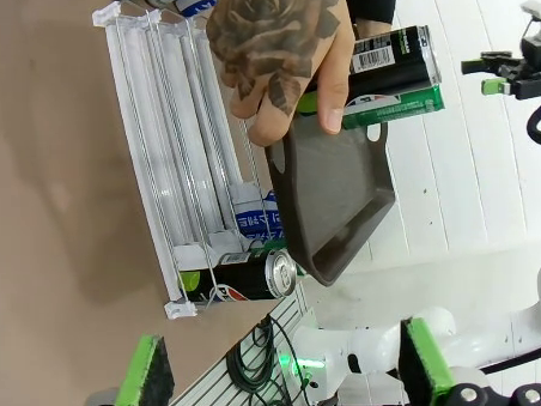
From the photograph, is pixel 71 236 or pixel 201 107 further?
pixel 201 107

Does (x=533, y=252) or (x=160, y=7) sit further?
(x=533, y=252)

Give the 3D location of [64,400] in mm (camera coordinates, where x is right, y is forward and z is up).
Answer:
(-200, 354, -188)

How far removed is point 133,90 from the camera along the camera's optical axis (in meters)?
0.498

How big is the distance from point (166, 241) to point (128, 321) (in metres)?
0.108

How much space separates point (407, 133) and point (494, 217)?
567 mm

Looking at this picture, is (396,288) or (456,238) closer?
(456,238)

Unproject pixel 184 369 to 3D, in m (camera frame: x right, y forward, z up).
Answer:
(-0.109, 0.511, -0.207)

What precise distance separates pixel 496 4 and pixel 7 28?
1.962m

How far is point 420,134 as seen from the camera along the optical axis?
190.4 cm

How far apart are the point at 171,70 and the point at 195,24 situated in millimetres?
122

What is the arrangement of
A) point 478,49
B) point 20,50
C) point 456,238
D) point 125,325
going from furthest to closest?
1. point 456,238
2. point 478,49
3. point 125,325
4. point 20,50

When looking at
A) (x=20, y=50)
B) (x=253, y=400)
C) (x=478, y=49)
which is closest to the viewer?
(x=20, y=50)

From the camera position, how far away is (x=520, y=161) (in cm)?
172.7

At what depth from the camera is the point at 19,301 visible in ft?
1.111

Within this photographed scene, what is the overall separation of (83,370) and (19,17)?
361 mm

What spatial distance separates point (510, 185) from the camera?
1761 millimetres

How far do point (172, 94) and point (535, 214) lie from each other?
1.789m

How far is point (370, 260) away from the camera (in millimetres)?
2118

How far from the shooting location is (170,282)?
506 millimetres

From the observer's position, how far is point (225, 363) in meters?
0.815

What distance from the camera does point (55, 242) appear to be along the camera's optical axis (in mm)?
385

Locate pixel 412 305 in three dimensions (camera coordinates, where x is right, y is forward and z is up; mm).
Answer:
(705, 2053, -517)
